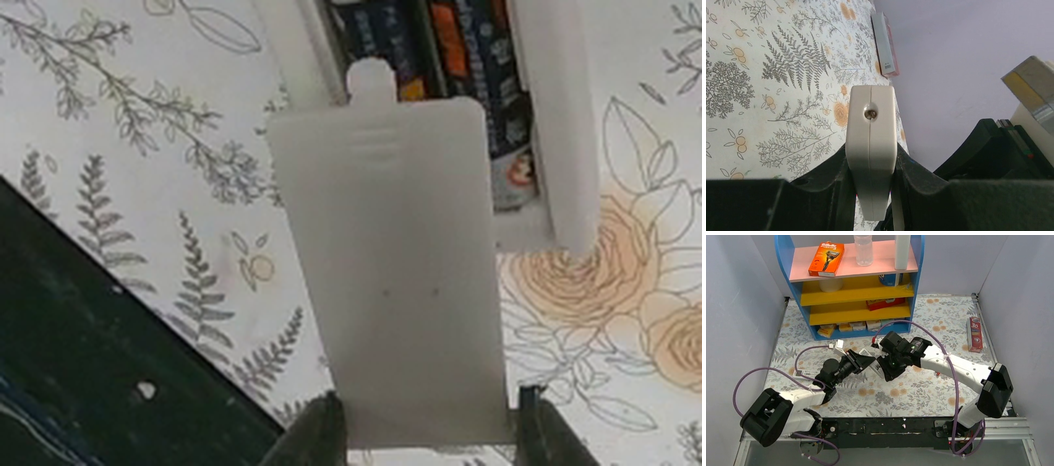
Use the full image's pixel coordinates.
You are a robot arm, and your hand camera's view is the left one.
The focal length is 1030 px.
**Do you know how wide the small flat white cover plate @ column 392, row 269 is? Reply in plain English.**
2.4 centimetres wide.

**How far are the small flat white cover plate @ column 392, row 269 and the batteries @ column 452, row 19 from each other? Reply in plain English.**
Somewhere around 3.1 centimetres.

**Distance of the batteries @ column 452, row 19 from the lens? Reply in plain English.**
I'd say 11.6 centimetres.

